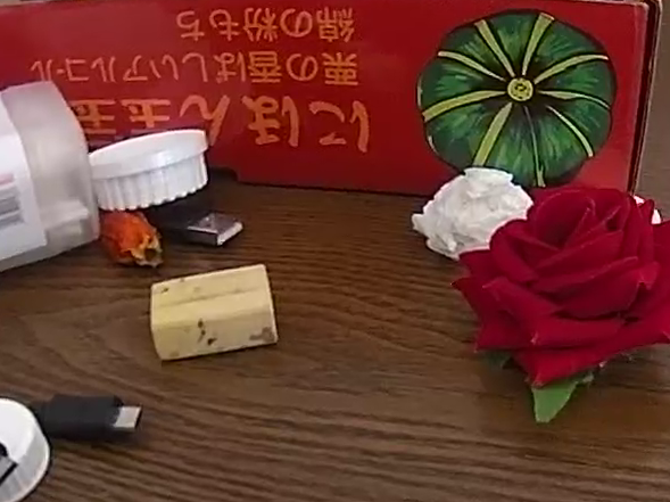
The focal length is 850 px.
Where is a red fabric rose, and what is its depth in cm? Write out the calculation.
Pixel: (586, 282)
Edge pixels: (546, 190), (613, 360)
Size in the image = sqrt((613 - 546)^2 + (360 - 190)^2) = 183 px
Real size ≈ 4.3 cm
Depth = focal length * real size / size in the image = 850 * 4.3 / 183 = 20.0 cm
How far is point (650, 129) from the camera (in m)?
0.32
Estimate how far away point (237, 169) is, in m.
0.28
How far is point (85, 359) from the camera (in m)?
0.21
